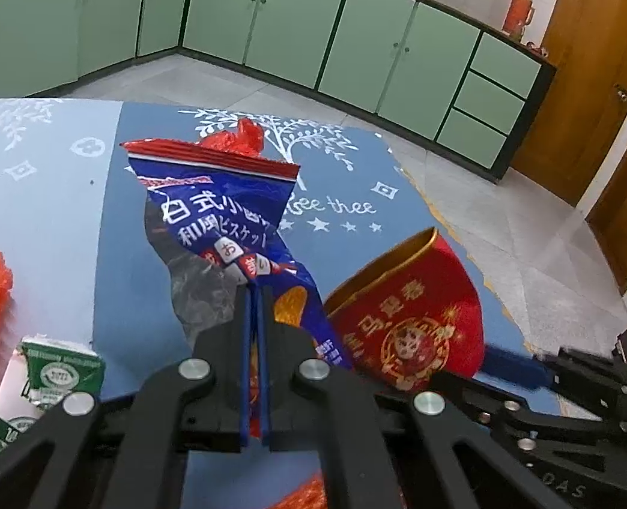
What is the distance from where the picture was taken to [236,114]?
39.6 centimetres

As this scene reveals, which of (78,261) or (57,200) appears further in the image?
(57,200)

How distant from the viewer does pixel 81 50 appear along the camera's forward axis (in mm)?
1236

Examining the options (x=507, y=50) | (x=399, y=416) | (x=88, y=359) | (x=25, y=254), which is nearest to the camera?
(x=399, y=416)

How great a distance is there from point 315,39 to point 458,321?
6.564 feet

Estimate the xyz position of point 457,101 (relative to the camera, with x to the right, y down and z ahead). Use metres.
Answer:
(0.809, -0.793, 1.775)

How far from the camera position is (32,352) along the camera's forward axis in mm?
105

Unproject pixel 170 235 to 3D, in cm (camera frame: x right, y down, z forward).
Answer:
(-5.5, -0.7, 13.5)

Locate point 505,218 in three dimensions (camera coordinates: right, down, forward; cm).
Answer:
(100.7, -15.6, 172.9)

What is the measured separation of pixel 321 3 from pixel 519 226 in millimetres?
1569

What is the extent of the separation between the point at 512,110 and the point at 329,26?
110.5 cm

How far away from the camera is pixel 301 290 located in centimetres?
14.9

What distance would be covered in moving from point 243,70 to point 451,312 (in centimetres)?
219.6

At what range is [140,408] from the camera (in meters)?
0.064

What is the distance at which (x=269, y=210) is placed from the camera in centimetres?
15.8

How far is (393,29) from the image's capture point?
64.55 inches

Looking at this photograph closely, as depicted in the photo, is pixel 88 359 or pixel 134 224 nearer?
pixel 88 359

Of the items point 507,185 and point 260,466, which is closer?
point 260,466

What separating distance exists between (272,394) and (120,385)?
12.2cm

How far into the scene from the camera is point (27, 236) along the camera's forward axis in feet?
0.631

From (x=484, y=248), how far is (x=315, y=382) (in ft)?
5.008

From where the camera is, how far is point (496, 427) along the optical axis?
13.6 cm

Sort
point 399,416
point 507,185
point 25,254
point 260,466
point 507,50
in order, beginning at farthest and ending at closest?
point 507,185, point 507,50, point 25,254, point 260,466, point 399,416
